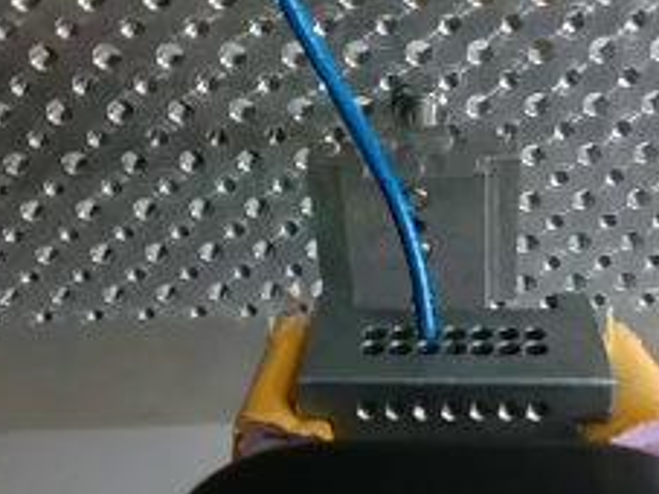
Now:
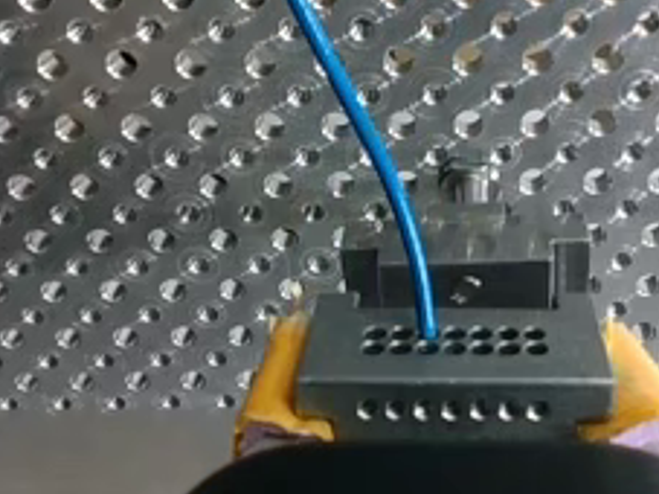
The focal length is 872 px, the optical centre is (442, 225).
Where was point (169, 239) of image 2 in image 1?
[141, 161]
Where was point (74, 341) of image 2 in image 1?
[53, 258]
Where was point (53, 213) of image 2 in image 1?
[30, 138]
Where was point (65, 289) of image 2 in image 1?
[43, 208]
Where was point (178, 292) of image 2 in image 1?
[150, 210]
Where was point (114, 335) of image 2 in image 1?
[91, 252]
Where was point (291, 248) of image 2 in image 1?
[256, 169]
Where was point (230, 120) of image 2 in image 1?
[196, 49]
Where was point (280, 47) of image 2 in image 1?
out of view
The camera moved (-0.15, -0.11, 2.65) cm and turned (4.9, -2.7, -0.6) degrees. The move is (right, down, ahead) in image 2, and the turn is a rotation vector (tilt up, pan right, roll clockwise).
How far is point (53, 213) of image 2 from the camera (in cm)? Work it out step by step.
Same point in image 1: (30, 138)
Lens distortion: small
With the camera's turn undone = (30, 138) rotated by (-4.9, 2.7, 0.6) degrees = (82, 210)
Parallax in x = 82 − 53 = 29 px
Pixels from centre = 82 − 442 = -360 px
Depth = (focal length × move right − pixels from centre × move ahead) / parallax = (872 × (-0.15) − (-360) × 2.65) / 29 = (-130.8 − (-954)) / 29 = 823.2 / 29 = 28.4 cm
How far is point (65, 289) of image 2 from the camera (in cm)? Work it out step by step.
Same point in image 1: (43, 208)
Lens distortion: small
With the camera's turn undone = (43, 208) rotated by (-4.9, 2.7, 0.6) degrees = (91, 278)
Parallax in x = 91 − 65 = 26 px
Pixels from centre = 91 − 442 = -351 px
Depth = (focal length × move right − pixels from centre × move ahead) / parallax = (872 × (-0.15) − (-351) × 2.65) / 26 = (-130.8 − (-930.15)) / 26 = 799.35 / 26 = 30.7 cm
